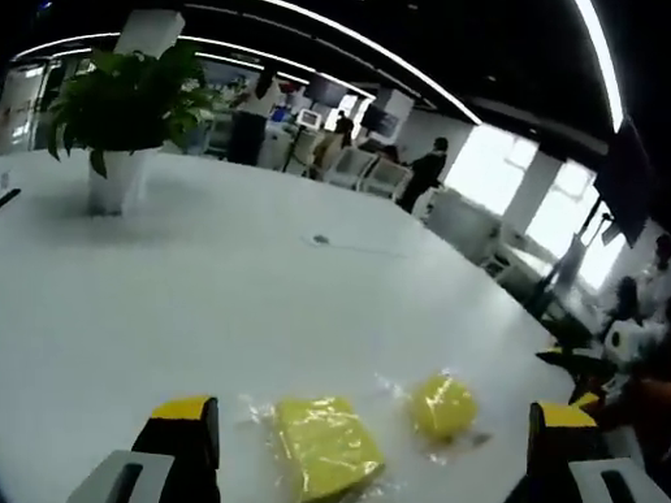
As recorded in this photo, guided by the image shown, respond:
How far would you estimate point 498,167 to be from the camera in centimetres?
442.4

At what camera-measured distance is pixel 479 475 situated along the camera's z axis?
206 mm

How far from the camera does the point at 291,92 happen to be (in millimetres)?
6433

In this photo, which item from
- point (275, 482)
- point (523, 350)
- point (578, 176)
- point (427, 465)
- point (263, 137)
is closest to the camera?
point (275, 482)

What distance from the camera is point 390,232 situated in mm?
918

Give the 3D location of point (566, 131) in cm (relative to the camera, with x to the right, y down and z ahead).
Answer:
(330.5, -191.7, 272.7)

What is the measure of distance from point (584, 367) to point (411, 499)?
0.353m

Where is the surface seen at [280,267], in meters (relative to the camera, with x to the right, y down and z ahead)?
(-0.096, 0.026, 0.470)

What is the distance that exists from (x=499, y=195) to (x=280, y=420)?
17.420ft

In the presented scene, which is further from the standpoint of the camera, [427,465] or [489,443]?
[489,443]

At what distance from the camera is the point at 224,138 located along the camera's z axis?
106.08 inches

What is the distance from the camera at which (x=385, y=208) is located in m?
1.205

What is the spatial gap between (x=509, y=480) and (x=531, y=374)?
309 mm

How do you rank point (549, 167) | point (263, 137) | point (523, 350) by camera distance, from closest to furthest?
point (523, 350) → point (263, 137) → point (549, 167)

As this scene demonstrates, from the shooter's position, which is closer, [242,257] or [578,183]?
[242,257]

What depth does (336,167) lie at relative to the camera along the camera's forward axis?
8.618 feet

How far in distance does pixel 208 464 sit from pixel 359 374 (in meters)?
0.276

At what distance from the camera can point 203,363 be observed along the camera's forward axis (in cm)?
24.7

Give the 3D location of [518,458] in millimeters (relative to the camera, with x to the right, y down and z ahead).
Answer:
(240, 281, 232)

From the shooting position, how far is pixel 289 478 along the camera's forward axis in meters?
0.171

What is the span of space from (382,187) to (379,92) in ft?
13.386

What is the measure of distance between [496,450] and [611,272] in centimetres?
435.5

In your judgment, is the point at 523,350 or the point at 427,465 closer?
the point at 427,465
